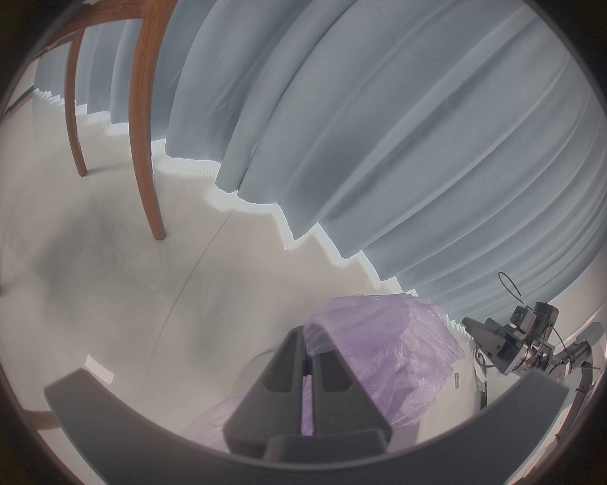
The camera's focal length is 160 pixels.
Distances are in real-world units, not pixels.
> Please determine how far apart pixel (x=387, y=283) and pixel (x=412, y=129) are. A rough figure will do.
61 centimeters
> How distant is pixel (x=363, y=111) from pixel (x=317, y=220)? A rough figure will do.
28 centimeters
> Would pixel (x=387, y=283) be more than 40 centimeters from the camera in this shot?
yes
